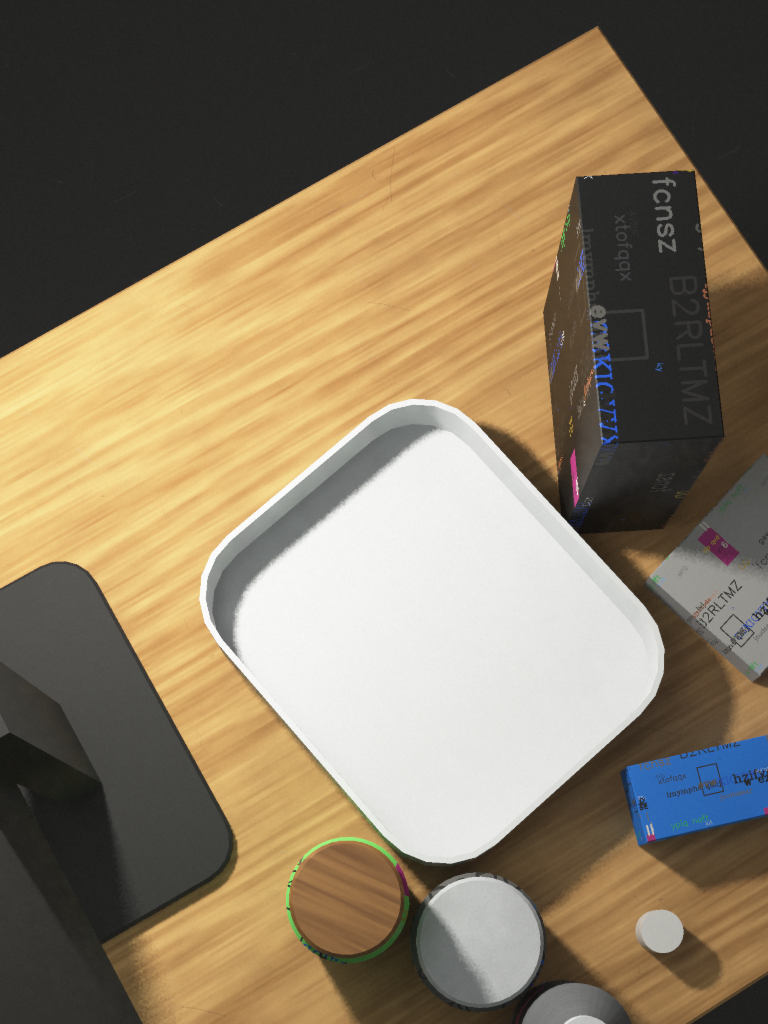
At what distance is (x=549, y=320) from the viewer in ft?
3.68

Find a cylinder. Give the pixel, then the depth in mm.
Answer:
(659, 931), 1043 mm

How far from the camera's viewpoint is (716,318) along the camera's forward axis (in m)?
1.16

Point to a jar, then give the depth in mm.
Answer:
[347, 900], 925 mm

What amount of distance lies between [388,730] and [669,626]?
18.5cm

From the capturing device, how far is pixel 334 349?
1152 millimetres

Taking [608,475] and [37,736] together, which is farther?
[608,475]

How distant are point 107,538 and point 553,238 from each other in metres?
0.35

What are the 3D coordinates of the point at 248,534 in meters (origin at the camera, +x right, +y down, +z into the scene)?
(-0.083, 0.014, 1.097)

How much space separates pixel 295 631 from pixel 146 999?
23.5 cm

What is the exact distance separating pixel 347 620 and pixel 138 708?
138mm

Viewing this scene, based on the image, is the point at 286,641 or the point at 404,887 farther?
the point at 286,641

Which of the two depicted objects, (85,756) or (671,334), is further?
(85,756)

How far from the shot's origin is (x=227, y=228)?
2.16 m

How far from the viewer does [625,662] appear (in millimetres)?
1102

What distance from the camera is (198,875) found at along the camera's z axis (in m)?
1.06

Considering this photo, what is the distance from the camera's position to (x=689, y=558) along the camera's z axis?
109.1 cm

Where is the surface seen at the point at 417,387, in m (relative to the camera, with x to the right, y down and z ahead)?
(0.021, -0.080, 1.146)

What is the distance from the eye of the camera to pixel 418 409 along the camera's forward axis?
3.627ft
